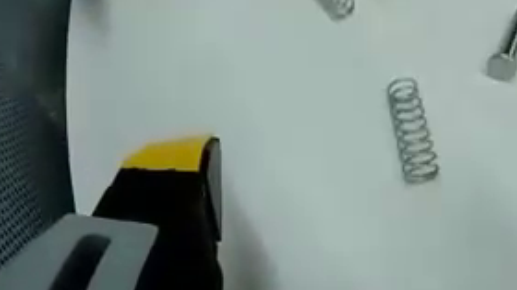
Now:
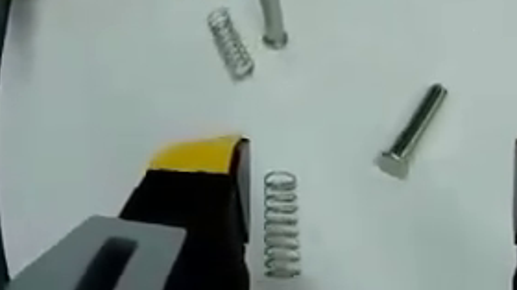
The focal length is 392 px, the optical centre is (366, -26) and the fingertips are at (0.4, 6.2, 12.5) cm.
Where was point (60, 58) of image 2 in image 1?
[141, 20]
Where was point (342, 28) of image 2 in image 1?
out of view
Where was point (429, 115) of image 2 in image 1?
out of view
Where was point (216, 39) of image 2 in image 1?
out of view
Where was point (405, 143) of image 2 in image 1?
[509, 46]
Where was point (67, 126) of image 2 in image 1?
[156, 78]
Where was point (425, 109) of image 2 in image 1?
out of view
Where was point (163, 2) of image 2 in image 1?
out of view
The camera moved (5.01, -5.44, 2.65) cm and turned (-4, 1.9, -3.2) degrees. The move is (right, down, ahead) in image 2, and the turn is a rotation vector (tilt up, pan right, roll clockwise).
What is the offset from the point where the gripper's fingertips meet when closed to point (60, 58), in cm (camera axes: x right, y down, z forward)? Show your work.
Same point in image 1: (141, 20)
Lens distortion: too large to triangulate
Estimated depth ≈ 21.5 cm
Right of the camera ≈ -22.2 cm
Down from the camera ≈ 6.1 cm
Offset = (right, down, depth) - fingertips = (-22.2, 6.1, 21.5) - (0.4, 6.2, 12.5) = (-22.6, -0.1, 9.0) cm
Between the fingers? no
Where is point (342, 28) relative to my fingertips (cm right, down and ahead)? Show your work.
Same point in image 1: out of view, so can't triangulate
Estimated depth ≈ 26.8 cm
Right of the camera = (x - centre x) * depth / focal length = (342 - 366) * 26.8 / 392 = -1.6 cm
Down from the camera = (y - centre y) * depth / focal length = (28 - (-26)) * 26.8 / 392 = 3.7 cm
Offset = (right, down, depth) - fingertips = (-1.6, 3.7, 26.8) - (0.4, 6.2, 12.5) = (-2.0, -2.5, 14.3) cm
Between the fingers? no
